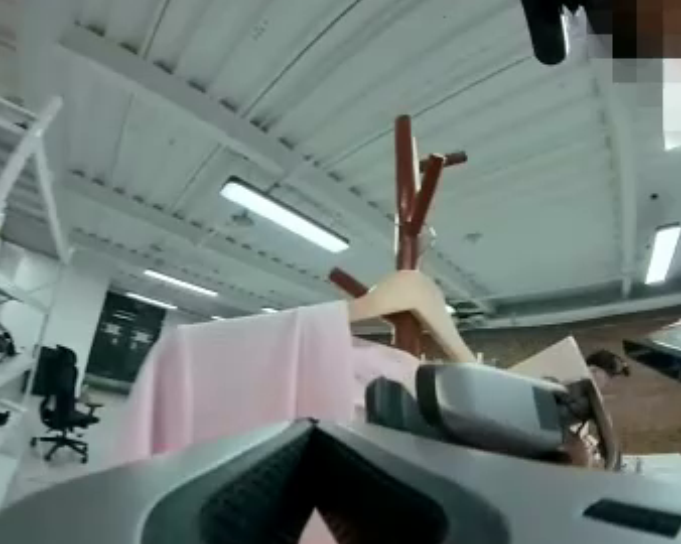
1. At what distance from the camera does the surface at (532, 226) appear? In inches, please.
Around 101.9 inches.
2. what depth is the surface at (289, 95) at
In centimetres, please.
The camera is 167.9 centimetres from the surface at (289, 95).
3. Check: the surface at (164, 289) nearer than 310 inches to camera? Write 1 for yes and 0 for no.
1
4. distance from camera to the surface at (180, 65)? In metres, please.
The depth is 1.451 metres.
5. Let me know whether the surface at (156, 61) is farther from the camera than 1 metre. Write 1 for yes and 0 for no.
1
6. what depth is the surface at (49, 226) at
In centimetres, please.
Estimated at 120.4 centimetres.
